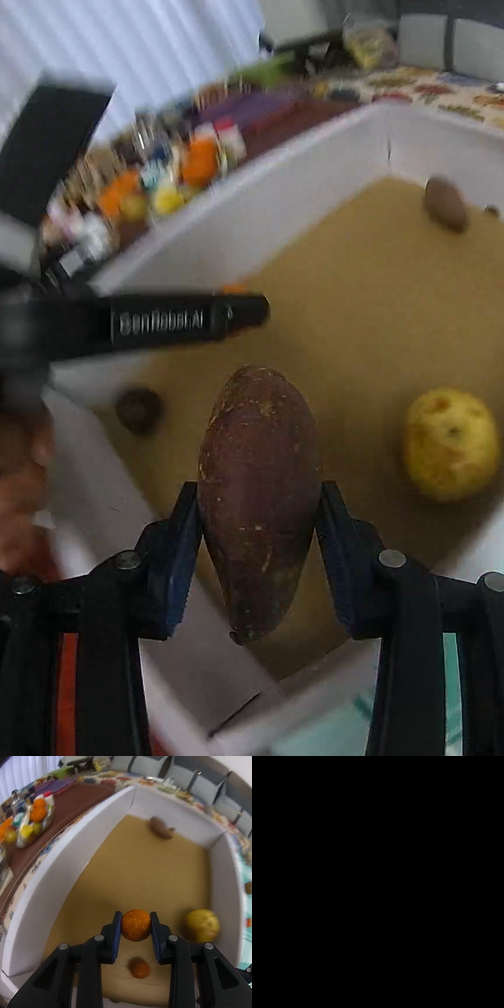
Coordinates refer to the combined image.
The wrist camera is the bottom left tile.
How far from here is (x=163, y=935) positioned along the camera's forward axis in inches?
3.17

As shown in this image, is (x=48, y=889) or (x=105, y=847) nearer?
(x=48, y=889)

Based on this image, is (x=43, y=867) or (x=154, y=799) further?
(x=154, y=799)

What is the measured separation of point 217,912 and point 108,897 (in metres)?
0.23

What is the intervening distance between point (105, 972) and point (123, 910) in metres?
0.11

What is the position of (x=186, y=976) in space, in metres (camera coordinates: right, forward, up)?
(0.030, 0.041, -0.048)

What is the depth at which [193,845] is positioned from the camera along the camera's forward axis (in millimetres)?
310

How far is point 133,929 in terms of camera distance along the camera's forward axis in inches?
4.00

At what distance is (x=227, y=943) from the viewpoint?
12.9 centimetres

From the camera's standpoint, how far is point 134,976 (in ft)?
0.46

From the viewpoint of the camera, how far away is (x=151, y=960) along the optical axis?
0.555ft

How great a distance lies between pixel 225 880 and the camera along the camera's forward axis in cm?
20.2

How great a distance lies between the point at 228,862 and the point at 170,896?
0.17 meters

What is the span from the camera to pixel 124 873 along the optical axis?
0.768ft

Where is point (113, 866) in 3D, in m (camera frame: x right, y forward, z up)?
(-0.026, 0.237, 0.031)

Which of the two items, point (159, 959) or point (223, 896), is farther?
point (223, 896)

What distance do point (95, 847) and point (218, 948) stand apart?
0.31m
